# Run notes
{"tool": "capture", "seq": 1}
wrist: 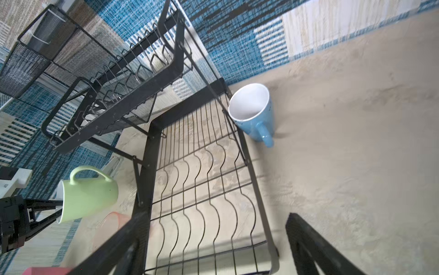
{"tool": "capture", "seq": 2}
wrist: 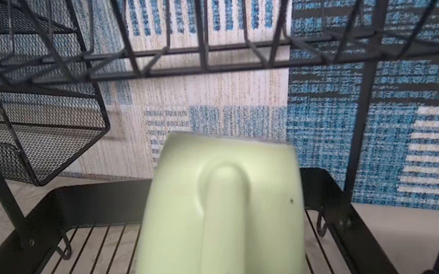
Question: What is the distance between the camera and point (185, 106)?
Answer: About 0.380 m.

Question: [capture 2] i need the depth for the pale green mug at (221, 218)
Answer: About 0.088 m.

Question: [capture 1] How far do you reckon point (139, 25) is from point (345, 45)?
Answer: About 0.530 m.

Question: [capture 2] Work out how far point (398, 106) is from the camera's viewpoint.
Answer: About 0.317 m.

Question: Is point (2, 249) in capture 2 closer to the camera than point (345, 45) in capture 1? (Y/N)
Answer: Y.

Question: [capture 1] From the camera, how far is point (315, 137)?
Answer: About 0.302 m.

